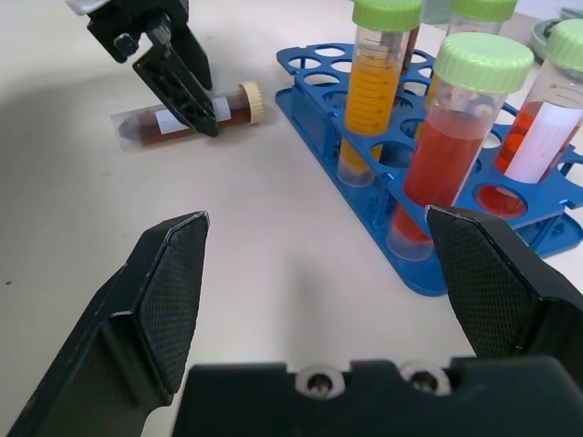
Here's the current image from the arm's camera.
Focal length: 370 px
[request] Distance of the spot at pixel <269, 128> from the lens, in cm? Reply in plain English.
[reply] Looks like 31 cm.
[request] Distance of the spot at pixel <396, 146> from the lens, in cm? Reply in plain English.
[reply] Looks like 23 cm.
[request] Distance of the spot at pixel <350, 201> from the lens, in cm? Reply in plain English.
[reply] Looks like 24 cm.
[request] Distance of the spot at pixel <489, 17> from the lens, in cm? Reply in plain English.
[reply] Looks like 20 cm.
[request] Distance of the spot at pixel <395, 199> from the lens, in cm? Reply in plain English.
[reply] Looks like 19 cm.
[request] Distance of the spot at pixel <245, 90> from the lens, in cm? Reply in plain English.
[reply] Looks like 29 cm.
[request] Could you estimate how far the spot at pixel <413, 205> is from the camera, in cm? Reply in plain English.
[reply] Close to 19 cm.
